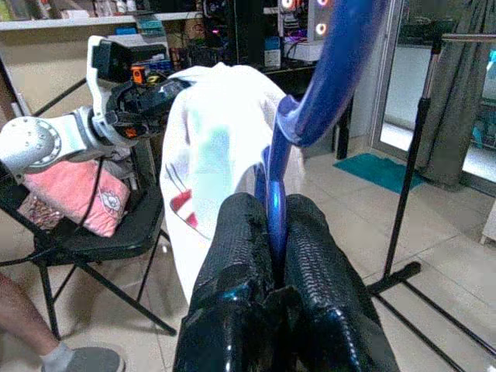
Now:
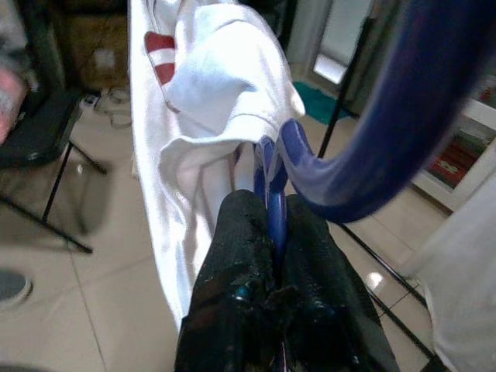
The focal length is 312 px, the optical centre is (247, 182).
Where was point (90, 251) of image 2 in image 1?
[173, 332]
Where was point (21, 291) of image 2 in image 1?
[116, 371]
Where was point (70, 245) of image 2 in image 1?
[157, 326]
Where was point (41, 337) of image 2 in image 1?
out of view
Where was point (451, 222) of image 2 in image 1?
out of view
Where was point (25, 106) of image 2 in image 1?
[128, 203]
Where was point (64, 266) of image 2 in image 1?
[152, 347]
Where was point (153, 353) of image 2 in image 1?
out of view
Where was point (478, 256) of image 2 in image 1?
out of view
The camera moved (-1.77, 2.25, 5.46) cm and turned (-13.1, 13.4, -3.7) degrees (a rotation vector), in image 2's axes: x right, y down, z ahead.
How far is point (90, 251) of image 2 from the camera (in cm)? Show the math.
In image 1: (173, 332)
Lens distortion: small
Without the rotation = (173, 332) rotated by (13.1, -13.4, 3.7) degrees = (92, 253)
Parallax in x = 92 - 90 = 2 px, too small to triangulate
Estimated depth ≈ 102.8 cm
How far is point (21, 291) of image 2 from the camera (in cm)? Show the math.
In image 1: (116, 371)
Lens distortion: small
Without the rotation = (116, 371) rotated by (13.1, -13.4, 3.7) degrees = (29, 291)
Parallax in x = 29 - 21 = 8 px, too small to triangulate
Estimated depth ≈ 89.9 cm
